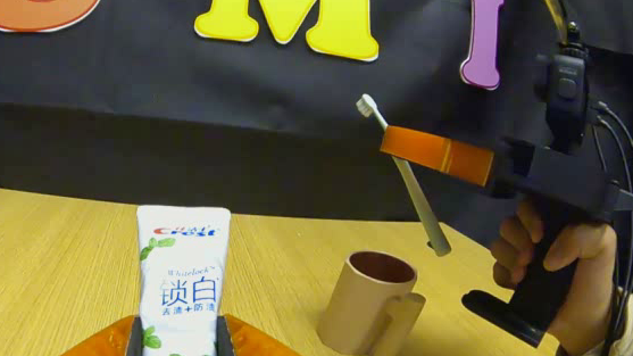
The depth of the surface at (x=434, y=256) is 67 cm.
Of the two, the surface at (x=471, y=284) and the surface at (x=367, y=308), the one nearest the camera is the surface at (x=367, y=308).
Depth comparison of the surface at (x=338, y=191) and the surface at (x=211, y=52): the farther is the surface at (x=338, y=191).
The vector from the surface at (x=56, y=25) to the surface at (x=367, y=308) has a length of 64 cm.
The surface at (x=174, y=124) has a depth from the camera of 58 cm.
The surface at (x=56, y=25) has a depth from the camera of 44 cm.
